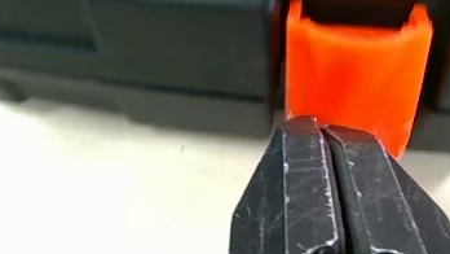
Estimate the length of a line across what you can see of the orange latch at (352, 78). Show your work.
True size: about 2.7 cm
Opposite edges: (287, 75), (421, 82)
Size in pixels = sqrt((421 - 287)^2 + (82 - 75)^2) = 134 px
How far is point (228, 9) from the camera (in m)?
0.101
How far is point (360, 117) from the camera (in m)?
0.098
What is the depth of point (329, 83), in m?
0.094
